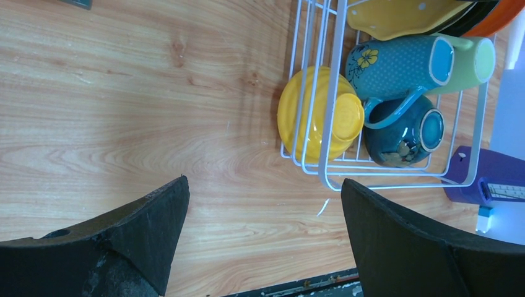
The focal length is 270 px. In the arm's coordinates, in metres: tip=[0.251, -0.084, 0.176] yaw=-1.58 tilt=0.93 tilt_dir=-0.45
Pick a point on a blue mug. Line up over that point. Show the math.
Blue mug: pixel (400, 67)
Where the gripper would land: (190, 155)
Gap right in the image ≈ 0.212 m
Gap up in the image ≈ 0.102 m
Image right, in the arm's axes = (cos(yaw), sin(yaw)) = (cos(-1.58), sin(-1.58)) = (-0.009, -1.000)
Image up, in the arm's axes = (-sin(yaw), cos(yaw)) = (1.000, -0.009)
Move = gap right × image right + gap up × image up = 0.212 × (-0.009, -1.000) + 0.102 × (1.000, -0.009) = (0.100, -0.213) m
New position = tip + move = (0.251, -0.084) + (0.100, -0.213) = (0.351, -0.297) m
Distance to move = √(0.100² + (-0.213)²) = 0.235 m
Lined up before moving (within 0.02 m)? 0.235 ≥ 0.02, so no
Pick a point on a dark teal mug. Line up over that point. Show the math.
Dark teal mug: pixel (402, 143)
Where the gripper would land: (190, 155)
Gap right in the image ≈ 0.266 m
Gap up in the image ≈ 0.012 m
Image right, in the arm's axes = (cos(yaw), sin(yaw)) = (cos(-1.58), sin(-1.58)) = (-0.009, -1.000)
Image up, in the arm's axes = (-sin(yaw), cos(yaw)) = (1.000, -0.009)
Move = gap right × image right + gap up × image up = 0.266 × (-0.009, -1.000) + 0.012 × (1.000, -0.009) = (0.010, -0.266) m
New position = tip + move = (0.251, -0.084) + (0.010, -0.266) = (0.261, -0.350) m
Distance to move = √(0.010² + (-0.266)²) = 0.266 m
Lined up before moving (within 0.02 m)? 0.266 ≥ 0.02, so no
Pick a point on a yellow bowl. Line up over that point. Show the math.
Yellow bowl: pixel (348, 116)
Where the gripper would land: (190, 155)
Gap right in the image ≈ 0.163 m
Gap up in the image ≈ 0.046 m
Image right, in the arm's axes = (cos(yaw), sin(yaw)) = (cos(-1.58), sin(-1.58)) = (-0.009, -1.000)
Image up, in the arm's axes = (-sin(yaw), cos(yaw)) = (1.000, -0.009)
Move = gap right × image right + gap up × image up = 0.163 × (-0.009, -1.000) + 0.046 × (1.000, -0.009) = (0.045, -0.163) m
New position = tip + move = (0.251, -0.084) + (0.045, -0.163) = (0.296, -0.247) m
Distance to move = √(0.045² + (-0.163)²) = 0.169 m
Lined up before moving (within 0.02 m)? 0.169 ≥ 0.02, so no
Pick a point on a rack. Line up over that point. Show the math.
Rack: pixel (354, 164)
Where the gripper would land: (190, 155)
Gap right in the image ≈ 0.259 m
Gap up in the image ≈ -0.025 m
Image right, in the arm's axes = (cos(yaw), sin(yaw)) = (cos(-1.58), sin(-1.58)) = (-0.009, -1.000)
Image up, in the arm's axes = (-sin(yaw), cos(yaw)) = (1.000, -0.009)
Move = gap right × image right + gap up × image up = 0.259 × (-0.009, -1.000) + (-0.025) × (1.000, -0.009) = (-0.027, -0.259) m
New position = tip + move = (0.251, -0.084) + (-0.027, -0.259) = (0.224, -0.343) m
Distance to move = √((-0.027)² + (-0.259)²) = 0.260 m
Lined up before moving (within 0.02 m)? 0.260 ≥ 0.02, so no
